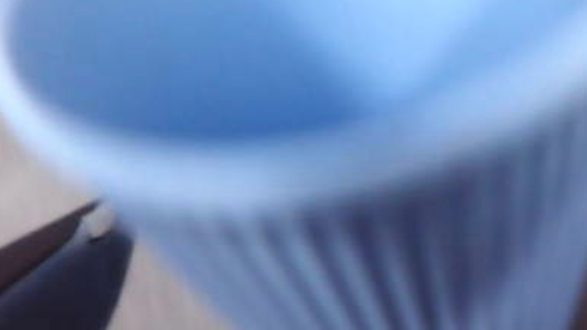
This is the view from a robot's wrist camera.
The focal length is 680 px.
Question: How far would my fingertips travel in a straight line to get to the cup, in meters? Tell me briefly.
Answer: It measures 0.038m.

